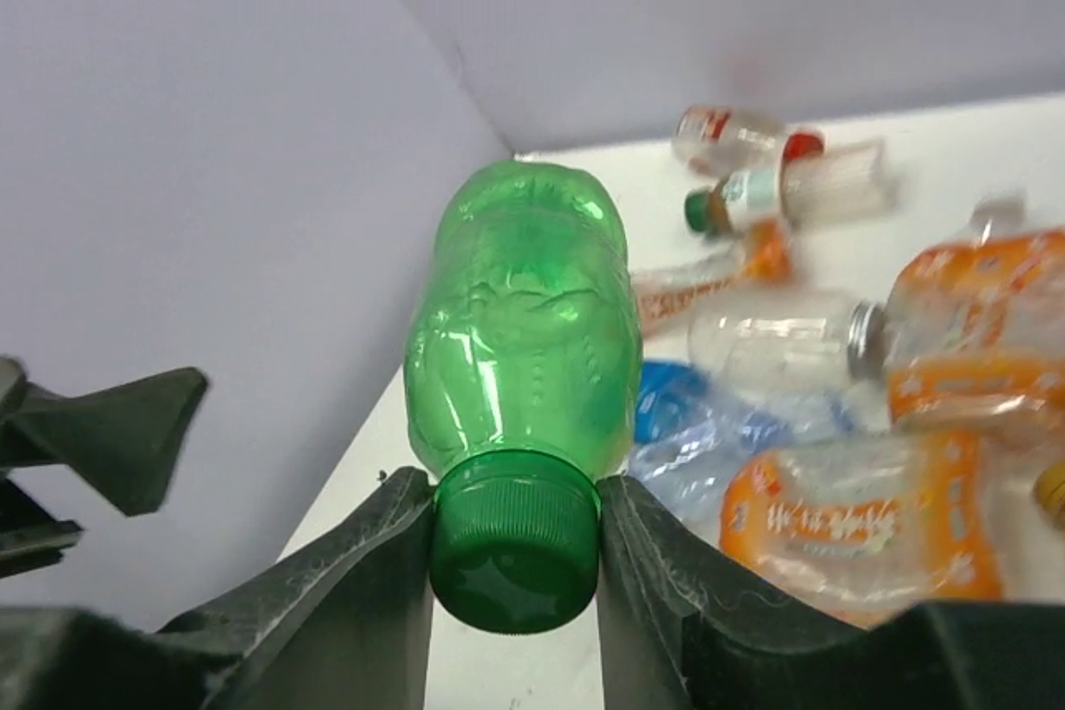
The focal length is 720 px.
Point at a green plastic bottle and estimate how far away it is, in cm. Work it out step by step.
Location: (523, 357)
Edges: (405, 383), (631, 411)
Span in the image = sqrt((631 - 405)^2 + (411 - 383)^2) = 228 px
Real span ≈ 4.8 cm
Depth = focal length * real span / span in the image = 720 * 4.8 / 228 = 15.2 cm
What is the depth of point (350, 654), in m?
0.07
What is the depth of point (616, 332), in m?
0.16
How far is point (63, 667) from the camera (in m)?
0.03
